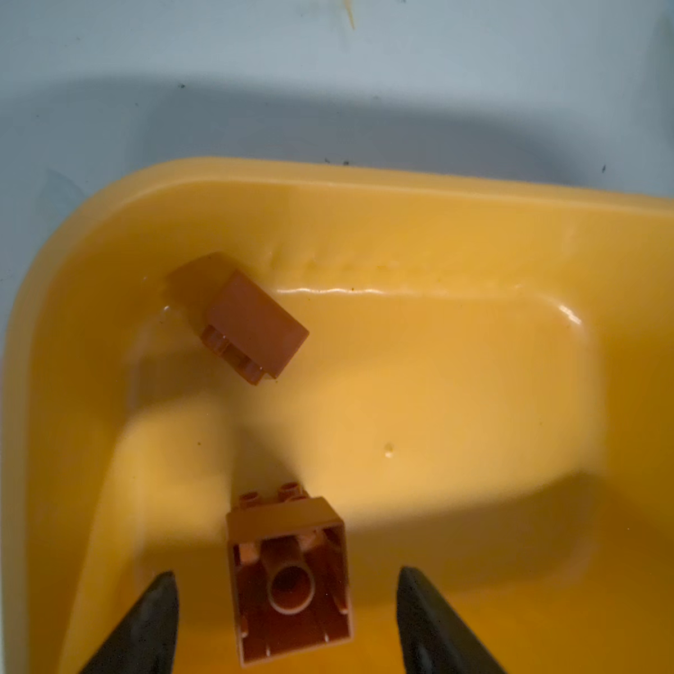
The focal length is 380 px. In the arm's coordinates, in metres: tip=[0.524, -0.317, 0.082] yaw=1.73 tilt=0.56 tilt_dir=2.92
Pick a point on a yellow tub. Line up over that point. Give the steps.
Yellow tub: at (636, 245)
Spot straight below the gripper: (269, 532)
Offset right in the image ~ 0.125 m
Offset up in the image ~ 0.088 m
Image right, in the arm's axes = (cos(yaw), sin(yaw)) = (cos(1.73), sin(1.73)) = (-0.159, 0.987)
Image up, in the arm's axes = (-sin(yaw), cos(yaw)) = (-0.987, -0.159)
Move = offset right * image right + offset up * image up = 0.125 * (-0.159, 0.987) + 0.088 * (-0.987, -0.159) = (-0.107, 0.109) m
Target = tip + move = (0.524, -0.317) + (-0.107, 0.109) = (0.417, -0.208) m
Length of the move = sqrt((-0.107)**2 + 0.109**2) = 0.153 m
Lined up to begin with (within 0.02 m)? 0.153 >= 0.02, so no
